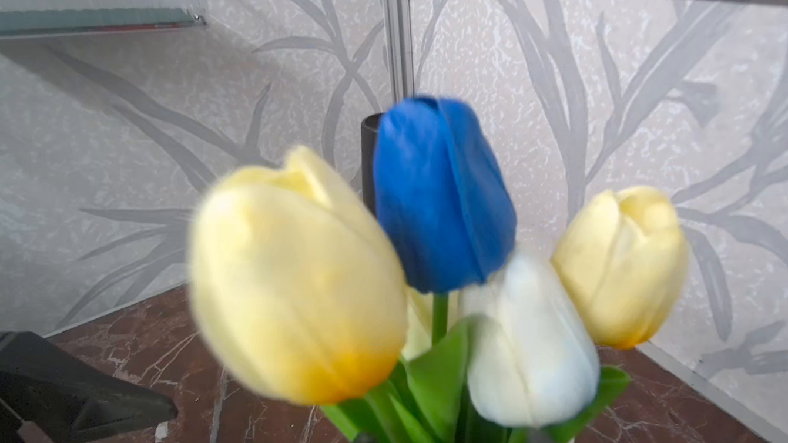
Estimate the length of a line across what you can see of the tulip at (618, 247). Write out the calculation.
Real size ≈ 3.7 cm
Edge pixels: (593, 198), (659, 327)
Size in pixels = √((659 - 593)² + (327 - 198)²) = 145 px
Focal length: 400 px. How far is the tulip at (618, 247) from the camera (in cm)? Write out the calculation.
Depth = focal length · real size / size in pixels = 400 · 3.7 / 145 = 10.2 cm
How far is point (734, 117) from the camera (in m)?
0.366
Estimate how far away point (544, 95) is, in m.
0.526
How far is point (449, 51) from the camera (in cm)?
64.4
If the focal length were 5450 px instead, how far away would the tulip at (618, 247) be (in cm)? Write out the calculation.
Depth = focal length · real size / size in pixels = 5450 · 3.7 / 145 = 139.1 cm
